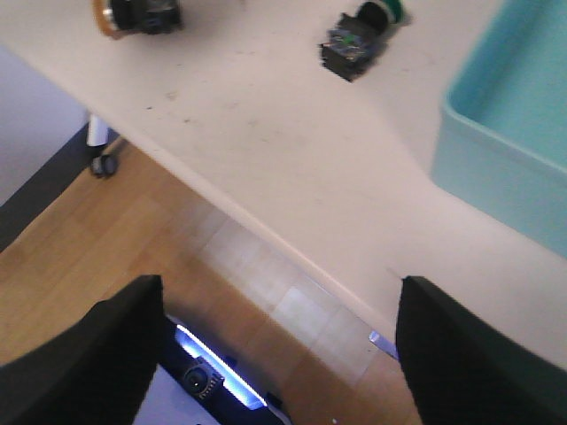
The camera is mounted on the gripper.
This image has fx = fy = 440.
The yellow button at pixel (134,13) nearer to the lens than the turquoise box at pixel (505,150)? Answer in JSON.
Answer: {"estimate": false}
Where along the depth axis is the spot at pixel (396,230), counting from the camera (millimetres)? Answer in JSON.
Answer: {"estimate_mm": 321}
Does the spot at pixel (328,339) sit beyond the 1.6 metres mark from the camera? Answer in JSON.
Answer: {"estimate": false}
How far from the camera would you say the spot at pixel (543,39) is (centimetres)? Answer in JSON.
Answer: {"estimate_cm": 36.5}
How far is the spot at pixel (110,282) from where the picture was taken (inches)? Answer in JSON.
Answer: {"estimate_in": 44.4}
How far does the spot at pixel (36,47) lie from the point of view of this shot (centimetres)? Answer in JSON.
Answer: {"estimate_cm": 43.0}
